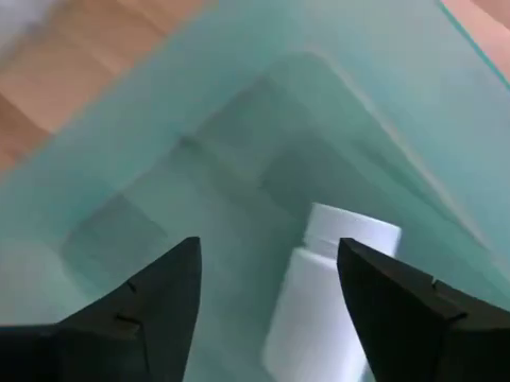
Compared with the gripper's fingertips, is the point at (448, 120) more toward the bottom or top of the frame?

Top.

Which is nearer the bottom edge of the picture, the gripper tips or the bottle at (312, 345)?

The bottle at (312, 345).

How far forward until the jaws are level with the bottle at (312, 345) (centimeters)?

1.6 cm.

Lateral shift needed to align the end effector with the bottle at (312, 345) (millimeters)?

Right: 19 mm.

